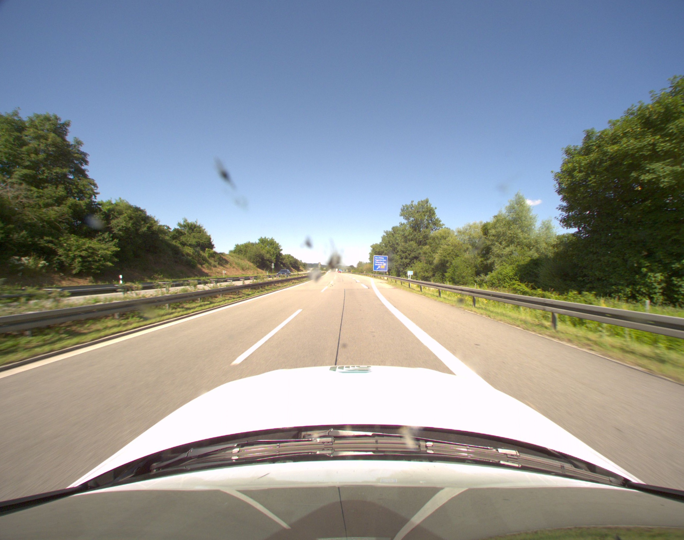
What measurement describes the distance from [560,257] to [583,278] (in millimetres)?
2248

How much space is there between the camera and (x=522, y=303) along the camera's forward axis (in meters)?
7.17

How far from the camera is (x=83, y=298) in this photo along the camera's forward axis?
6899mm

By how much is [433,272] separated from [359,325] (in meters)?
60.5

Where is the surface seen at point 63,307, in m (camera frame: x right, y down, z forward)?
(-6.73, 0.92, 6.08)

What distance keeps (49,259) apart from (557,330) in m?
34.2

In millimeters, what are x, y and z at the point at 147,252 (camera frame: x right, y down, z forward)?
(-26908, -2140, 34642)

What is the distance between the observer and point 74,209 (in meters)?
24.4

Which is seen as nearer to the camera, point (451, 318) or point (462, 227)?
point (451, 318)

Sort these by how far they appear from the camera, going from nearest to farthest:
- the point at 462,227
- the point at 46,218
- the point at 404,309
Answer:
the point at 404,309 → the point at 46,218 → the point at 462,227

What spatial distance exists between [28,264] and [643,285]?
136 ft

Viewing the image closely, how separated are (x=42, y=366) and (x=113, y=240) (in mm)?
32433

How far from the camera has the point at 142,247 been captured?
33.1m

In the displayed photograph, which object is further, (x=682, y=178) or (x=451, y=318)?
(x=682, y=178)

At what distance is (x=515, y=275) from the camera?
1109 inches

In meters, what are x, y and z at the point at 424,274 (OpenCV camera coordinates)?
(19.51, 1.47, 64.06)

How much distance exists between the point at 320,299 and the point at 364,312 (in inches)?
199

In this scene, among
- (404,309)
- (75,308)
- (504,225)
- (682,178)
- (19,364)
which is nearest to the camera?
(19,364)

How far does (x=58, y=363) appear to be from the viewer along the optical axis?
4572 millimetres

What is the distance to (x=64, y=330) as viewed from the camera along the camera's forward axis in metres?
5.96

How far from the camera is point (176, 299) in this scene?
9.26m

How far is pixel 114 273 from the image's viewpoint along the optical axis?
1057 inches

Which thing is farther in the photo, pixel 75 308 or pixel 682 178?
pixel 682 178
